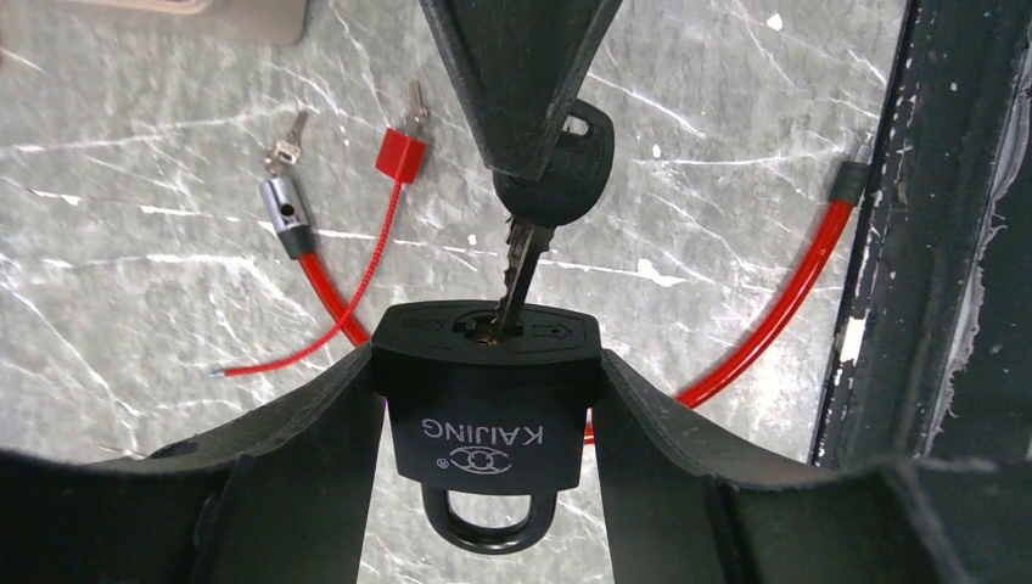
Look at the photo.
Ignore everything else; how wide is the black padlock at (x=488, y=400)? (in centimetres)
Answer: 5.0 centimetres
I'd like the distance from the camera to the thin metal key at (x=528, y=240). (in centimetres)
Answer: 12.7 centimetres
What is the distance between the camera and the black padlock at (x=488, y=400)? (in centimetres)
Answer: 12.5 centimetres
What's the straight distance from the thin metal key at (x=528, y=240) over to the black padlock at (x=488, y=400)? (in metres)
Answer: 0.040 metres
